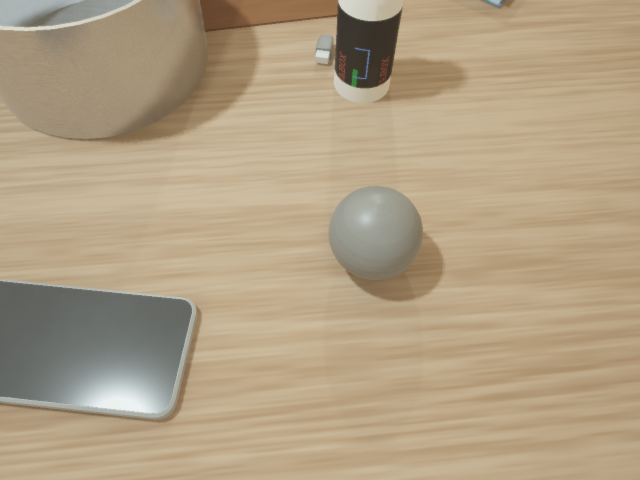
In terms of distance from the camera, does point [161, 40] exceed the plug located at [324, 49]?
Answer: no
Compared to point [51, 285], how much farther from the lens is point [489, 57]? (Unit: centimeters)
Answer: 12.3cm
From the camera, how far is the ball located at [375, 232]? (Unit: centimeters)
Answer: 29.2cm
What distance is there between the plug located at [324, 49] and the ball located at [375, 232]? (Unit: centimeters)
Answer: 20.7cm
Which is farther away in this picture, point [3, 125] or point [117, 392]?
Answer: point [3, 125]
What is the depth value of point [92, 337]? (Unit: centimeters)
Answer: 30.5cm
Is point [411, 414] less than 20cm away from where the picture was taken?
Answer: no
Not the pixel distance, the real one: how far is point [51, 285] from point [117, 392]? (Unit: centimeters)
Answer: 8.3cm
